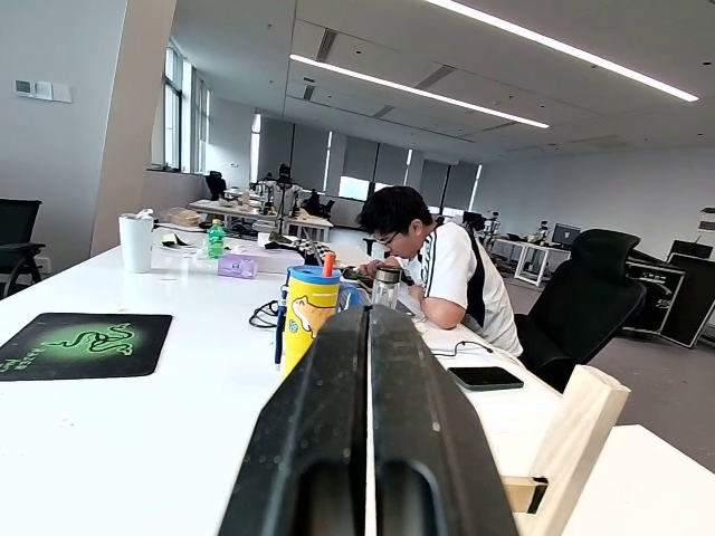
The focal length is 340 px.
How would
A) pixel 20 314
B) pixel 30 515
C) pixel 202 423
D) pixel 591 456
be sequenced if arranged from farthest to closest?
pixel 20 314
pixel 202 423
pixel 30 515
pixel 591 456

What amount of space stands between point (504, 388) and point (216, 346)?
59.4cm

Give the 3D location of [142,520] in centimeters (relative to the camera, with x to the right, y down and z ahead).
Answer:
(-21.6, 22.1, 32.7)

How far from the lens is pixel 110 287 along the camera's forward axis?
883 millimetres

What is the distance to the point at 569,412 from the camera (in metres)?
0.256

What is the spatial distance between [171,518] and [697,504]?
0.671m

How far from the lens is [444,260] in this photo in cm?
102.7

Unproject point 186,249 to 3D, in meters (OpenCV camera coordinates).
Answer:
(-0.740, -0.178, 1.400)

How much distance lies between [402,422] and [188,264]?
1330 millimetres

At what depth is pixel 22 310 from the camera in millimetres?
689

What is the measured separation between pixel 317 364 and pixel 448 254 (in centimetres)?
100.8

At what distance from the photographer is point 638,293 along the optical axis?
1.053 metres

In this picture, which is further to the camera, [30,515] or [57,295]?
[57,295]

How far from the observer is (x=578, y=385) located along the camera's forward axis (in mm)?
251

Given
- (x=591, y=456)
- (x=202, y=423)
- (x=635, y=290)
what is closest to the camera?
(x=591, y=456)

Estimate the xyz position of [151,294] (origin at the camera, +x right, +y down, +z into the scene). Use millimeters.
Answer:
(-559, 4, 888)

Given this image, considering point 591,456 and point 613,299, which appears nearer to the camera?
point 591,456

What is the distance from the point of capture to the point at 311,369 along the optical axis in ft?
0.222

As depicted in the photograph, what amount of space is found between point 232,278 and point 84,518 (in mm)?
891

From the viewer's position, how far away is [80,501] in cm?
33.3

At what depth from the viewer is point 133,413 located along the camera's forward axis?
0.468m

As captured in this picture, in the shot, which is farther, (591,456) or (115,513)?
(115,513)

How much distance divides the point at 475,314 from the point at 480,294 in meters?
0.074
